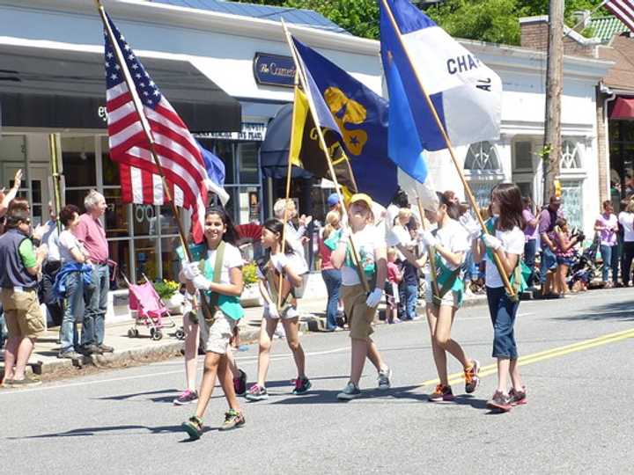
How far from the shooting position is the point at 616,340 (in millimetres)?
13766

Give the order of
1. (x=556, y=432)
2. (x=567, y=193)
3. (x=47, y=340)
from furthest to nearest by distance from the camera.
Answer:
1. (x=567, y=193)
2. (x=47, y=340)
3. (x=556, y=432)

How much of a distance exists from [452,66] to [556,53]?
44.9 ft

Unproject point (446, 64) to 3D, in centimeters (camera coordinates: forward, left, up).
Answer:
(1110, -122, 163)

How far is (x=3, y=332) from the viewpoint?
1516 centimetres

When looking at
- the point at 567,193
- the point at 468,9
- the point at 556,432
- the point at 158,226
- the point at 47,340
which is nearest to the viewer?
the point at 556,432

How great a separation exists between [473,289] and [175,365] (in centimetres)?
1018

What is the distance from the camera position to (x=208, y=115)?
64.4 ft

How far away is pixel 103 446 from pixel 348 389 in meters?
2.42

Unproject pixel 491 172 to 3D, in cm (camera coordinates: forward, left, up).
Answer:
(3011, -447, 165)

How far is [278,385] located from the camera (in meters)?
12.0

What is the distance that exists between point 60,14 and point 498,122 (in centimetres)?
1007

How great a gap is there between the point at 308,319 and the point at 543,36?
64.9ft

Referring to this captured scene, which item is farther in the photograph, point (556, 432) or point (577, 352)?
point (577, 352)

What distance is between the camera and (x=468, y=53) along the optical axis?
36.1 ft

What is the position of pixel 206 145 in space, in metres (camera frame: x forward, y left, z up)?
(21.50, 2.02, 1.68)

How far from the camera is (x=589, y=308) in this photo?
750 inches

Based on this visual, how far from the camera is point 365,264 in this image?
10688 millimetres

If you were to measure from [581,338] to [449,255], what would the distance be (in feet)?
15.5

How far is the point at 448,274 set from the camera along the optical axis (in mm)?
10289

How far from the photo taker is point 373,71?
2612cm

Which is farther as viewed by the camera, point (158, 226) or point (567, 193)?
point (567, 193)

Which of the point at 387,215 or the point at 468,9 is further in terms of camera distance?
the point at 468,9
